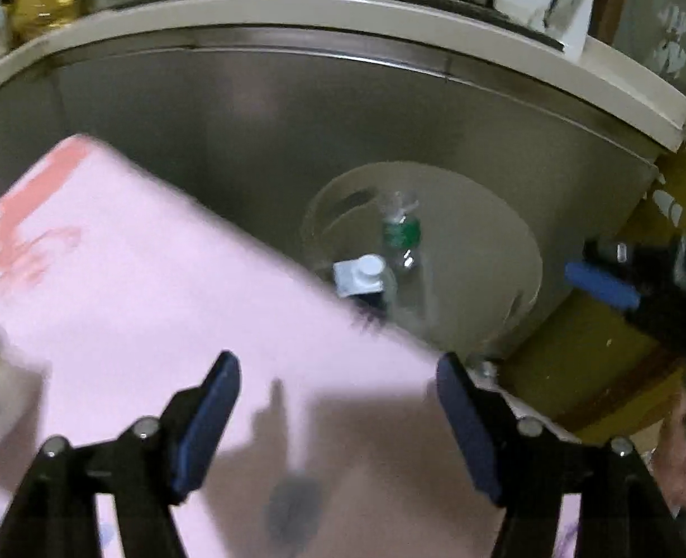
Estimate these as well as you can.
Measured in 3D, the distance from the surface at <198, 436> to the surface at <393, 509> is 4.3 inches.
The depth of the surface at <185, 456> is 2.7 inches.
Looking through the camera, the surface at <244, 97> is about 17.4 inches away.
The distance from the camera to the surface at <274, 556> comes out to 4.7 inches.
